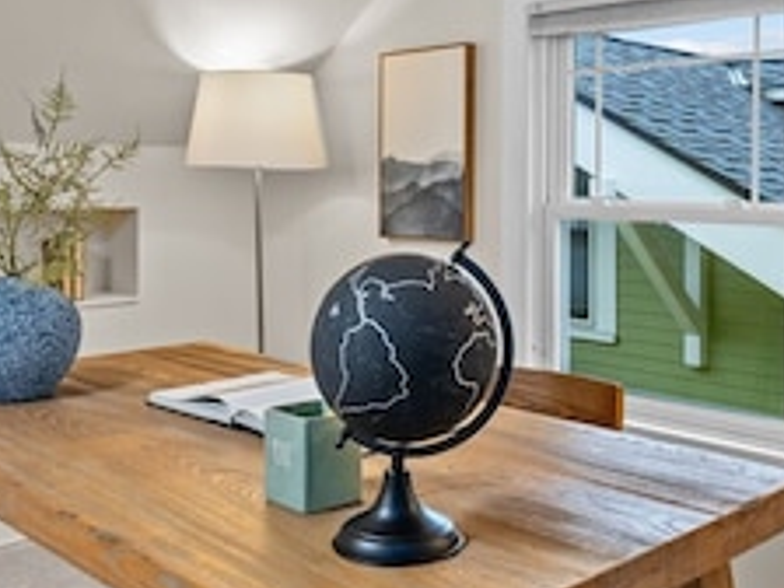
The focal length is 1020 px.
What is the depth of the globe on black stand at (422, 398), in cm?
108.5
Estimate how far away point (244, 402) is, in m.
1.770
